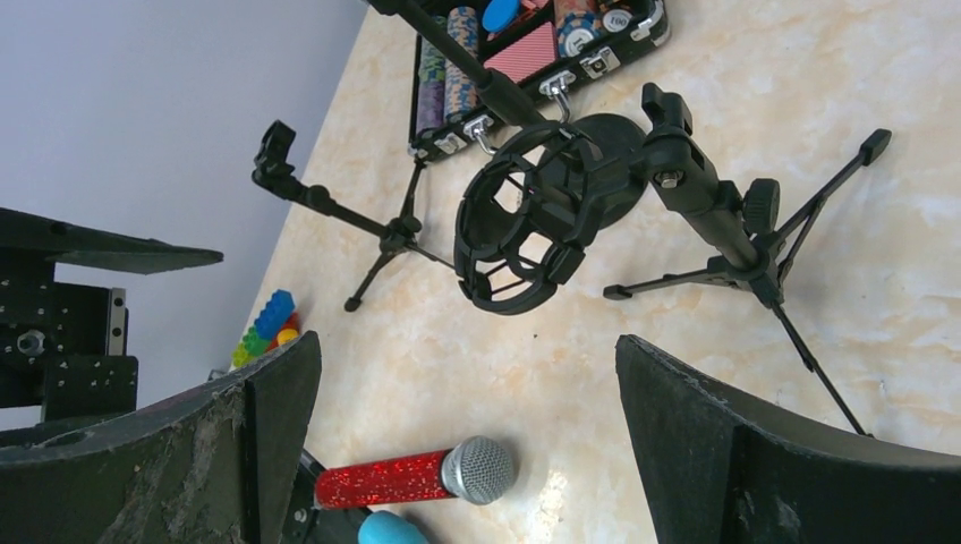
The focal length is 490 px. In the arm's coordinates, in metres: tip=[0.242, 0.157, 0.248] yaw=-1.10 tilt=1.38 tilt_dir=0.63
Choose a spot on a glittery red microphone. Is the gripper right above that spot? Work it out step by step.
Glittery red microphone: pixel (468, 473)
Spot straight below the gripper: (706, 431)
Error right in the image ≈ -0.162 m
Error up in the image ≈ -0.019 m
Image right, in the arm's axes = (cos(yaw), sin(yaw)) = (cos(-1.10), sin(-1.10)) = (0.454, -0.891)
Image up, in the arm's axes = (-sin(yaw), cos(yaw)) = (0.891, 0.454)
Move = error right × image right + error up × image up = -0.162 × (0.454, -0.891) + (-0.019) × (0.891, 0.454) = (-0.090, 0.136) m
Goal = tip + move = (0.242, 0.157) + (-0.090, 0.136) = (0.152, 0.293) m
Distance to move = √((-0.090)² + 0.136²) = 0.163 m
Lined up (within 0.02 m)? 0.163 ≥ 0.02, so no
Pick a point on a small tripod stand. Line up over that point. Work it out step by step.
Small tripod stand: pixel (274, 178)
Spot straight below the gripper: (706, 431)
Error right in the image ≈ -0.267 m
Error up in the image ≈ 0.219 m
Image right, in the arm's axes = (cos(yaw), sin(yaw)) = (cos(-1.10), sin(-1.10)) = (0.454, -0.891)
Image up, in the arm's axes = (-sin(yaw), cos(yaw)) = (0.891, 0.454)
Move = error right × image right + error up × image up = -0.267 × (0.454, -0.891) + 0.219 × (0.891, 0.454) = (0.074, 0.337) m
Goal = tip + move = (0.242, 0.157) + (0.074, 0.337) = (0.316, 0.494) m
Distance to move = √(0.074² + 0.337²) = 0.345 m
Lined up before moving (within 0.02 m)? 0.345 ≥ 0.02, so no
